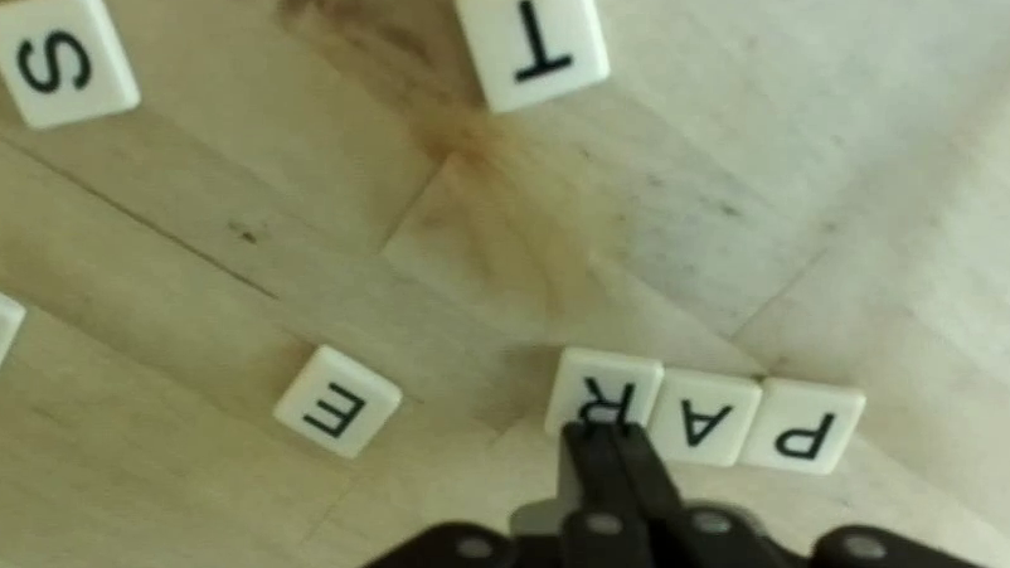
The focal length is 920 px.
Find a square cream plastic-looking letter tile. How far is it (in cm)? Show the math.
Position in the image: (606, 382)
Edges: (553, 389), (653, 404)
Size in the image = √((653 - 553)² + (404 - 389)²) = 101 px
Actual size ≈ 1.9 cm
Distance from the camera = focal length · actual size / size in the image = 920 · 1.9 / 101 = 17.3 cm
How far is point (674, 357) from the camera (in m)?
0.170
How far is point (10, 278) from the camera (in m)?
0.169
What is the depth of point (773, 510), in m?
0.189
